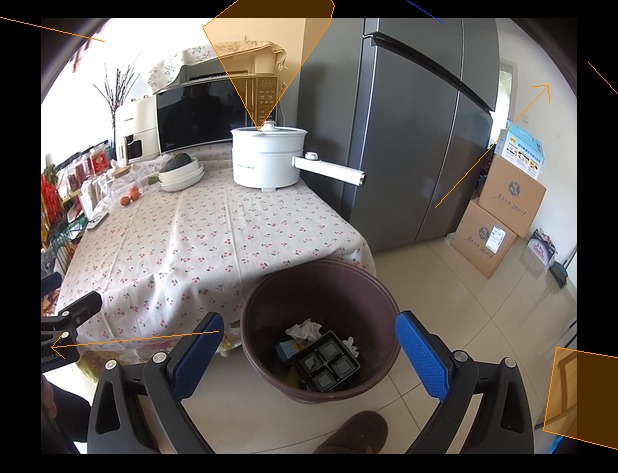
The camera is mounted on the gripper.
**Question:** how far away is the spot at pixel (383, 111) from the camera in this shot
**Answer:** 440 mm

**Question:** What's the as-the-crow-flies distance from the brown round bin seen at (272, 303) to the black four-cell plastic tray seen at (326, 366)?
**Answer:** 192 mm

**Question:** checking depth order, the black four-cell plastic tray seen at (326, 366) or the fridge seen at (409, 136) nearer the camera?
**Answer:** the black four-cell plastic tray

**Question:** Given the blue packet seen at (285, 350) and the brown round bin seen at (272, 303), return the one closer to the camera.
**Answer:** the brown round bin

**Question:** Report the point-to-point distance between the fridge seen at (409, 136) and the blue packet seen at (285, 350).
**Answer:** 712 mm

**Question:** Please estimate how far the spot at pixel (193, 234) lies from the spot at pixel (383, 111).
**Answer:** 570 mm

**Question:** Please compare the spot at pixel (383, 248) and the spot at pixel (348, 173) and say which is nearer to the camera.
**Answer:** the spot at pixel (348, 173)

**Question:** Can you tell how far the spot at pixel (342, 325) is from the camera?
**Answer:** 483 mm

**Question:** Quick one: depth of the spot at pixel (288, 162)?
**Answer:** 543 mm

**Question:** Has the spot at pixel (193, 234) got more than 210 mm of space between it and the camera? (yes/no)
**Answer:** yes

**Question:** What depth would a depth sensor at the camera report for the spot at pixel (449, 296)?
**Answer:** 712 mm

